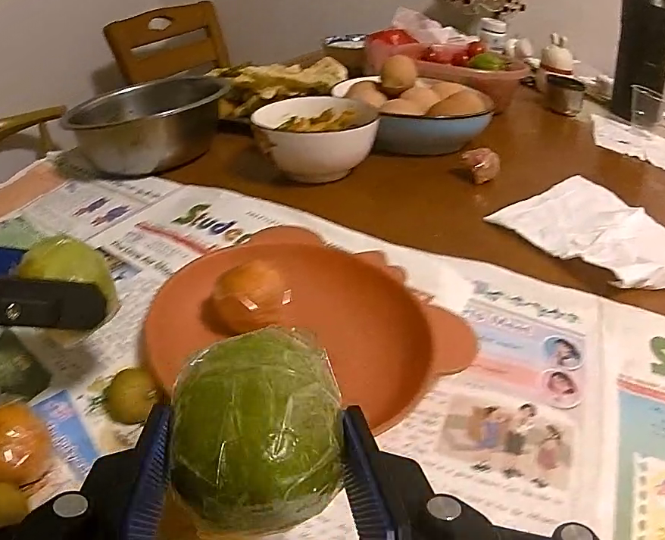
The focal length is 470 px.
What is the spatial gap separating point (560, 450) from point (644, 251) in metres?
0.230

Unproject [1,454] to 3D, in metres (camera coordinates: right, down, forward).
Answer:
(-0.140, 0.079, 0.151)

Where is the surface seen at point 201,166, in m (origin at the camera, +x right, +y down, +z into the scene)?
(-0.134, -0.109, 0.461)

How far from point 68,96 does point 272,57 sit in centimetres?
60.9

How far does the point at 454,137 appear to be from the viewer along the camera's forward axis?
45.1 cm

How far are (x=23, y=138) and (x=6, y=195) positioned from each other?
71.1 centimetres

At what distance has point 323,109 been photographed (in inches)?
17.97

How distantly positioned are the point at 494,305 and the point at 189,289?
0.187 metres

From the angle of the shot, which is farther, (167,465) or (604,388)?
(604,388)

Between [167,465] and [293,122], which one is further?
[293,122]

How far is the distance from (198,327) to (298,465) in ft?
0.570

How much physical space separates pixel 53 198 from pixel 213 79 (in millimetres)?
227

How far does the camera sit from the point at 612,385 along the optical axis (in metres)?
0.225

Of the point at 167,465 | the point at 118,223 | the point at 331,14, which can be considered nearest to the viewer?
the point at 167,465

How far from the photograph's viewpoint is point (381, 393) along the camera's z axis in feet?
0.709

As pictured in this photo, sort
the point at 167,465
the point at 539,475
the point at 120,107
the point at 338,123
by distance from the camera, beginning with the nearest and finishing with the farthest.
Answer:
the point at 167,465 < the point at 539,475 < the point at 338,123 < the point at 120,107

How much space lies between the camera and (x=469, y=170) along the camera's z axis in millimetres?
449

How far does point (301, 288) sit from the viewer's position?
0.277 metres

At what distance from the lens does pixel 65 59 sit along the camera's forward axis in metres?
1.041

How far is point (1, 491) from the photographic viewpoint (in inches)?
5.59

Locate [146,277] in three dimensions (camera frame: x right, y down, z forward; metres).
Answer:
(-0.127, 0.004, 0.301)

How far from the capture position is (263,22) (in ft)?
4.031

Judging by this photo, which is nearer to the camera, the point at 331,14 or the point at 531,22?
the point at 531,22
